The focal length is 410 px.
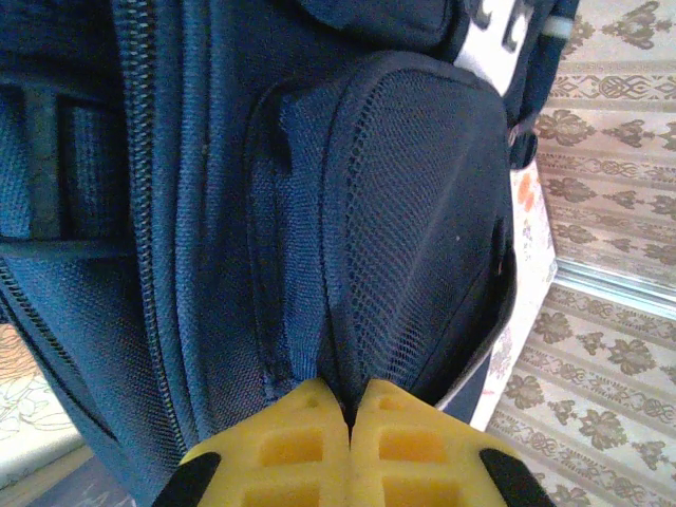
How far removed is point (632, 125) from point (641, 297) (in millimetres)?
444

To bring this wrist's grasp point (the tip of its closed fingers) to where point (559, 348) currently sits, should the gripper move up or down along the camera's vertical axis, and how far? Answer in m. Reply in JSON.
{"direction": "down", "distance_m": 0.150}

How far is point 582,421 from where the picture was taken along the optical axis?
0.730 m

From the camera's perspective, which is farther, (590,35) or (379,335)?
(590,35)

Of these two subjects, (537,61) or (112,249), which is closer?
(112,249)

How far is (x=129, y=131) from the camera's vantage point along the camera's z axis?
0.080 metres

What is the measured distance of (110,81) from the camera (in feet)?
0.264

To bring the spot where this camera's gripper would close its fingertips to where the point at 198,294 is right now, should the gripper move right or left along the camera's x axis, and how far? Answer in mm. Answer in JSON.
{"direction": "left", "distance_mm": 34}

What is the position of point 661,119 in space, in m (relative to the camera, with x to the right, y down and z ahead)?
(0.336, -0.141, 0.427)

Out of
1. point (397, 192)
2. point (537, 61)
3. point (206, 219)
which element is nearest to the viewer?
point (206, 219)

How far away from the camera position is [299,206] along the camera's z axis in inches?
3.78

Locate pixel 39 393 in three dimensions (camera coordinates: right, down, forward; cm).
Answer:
(-12.7, 5.8, 17.0)

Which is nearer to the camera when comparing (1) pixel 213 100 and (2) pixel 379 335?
(1) pixel 213 100

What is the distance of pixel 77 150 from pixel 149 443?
0.073 m

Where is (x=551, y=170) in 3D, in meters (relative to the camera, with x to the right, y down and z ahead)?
(0.306, -0.122, 0.595)

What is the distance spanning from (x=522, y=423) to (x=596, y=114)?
1.886ft

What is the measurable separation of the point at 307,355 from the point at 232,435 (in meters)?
0.032

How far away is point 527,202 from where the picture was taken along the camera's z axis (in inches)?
21.76

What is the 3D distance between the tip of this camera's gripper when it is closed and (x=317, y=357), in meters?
0.013

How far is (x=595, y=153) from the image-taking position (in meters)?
0.520

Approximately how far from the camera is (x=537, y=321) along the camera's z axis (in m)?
0.843

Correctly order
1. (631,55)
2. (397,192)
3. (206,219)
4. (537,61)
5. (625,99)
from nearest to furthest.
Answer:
(206,219), (397,192), (537,61), (631,55), (625,99)

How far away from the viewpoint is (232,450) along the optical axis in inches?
2.55

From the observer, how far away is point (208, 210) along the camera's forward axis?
8.8cm

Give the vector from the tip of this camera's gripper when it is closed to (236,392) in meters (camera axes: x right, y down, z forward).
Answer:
(-0.029, 0.001, 0.011)

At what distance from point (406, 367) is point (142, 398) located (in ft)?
0.234

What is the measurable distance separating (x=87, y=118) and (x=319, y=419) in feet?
0.237
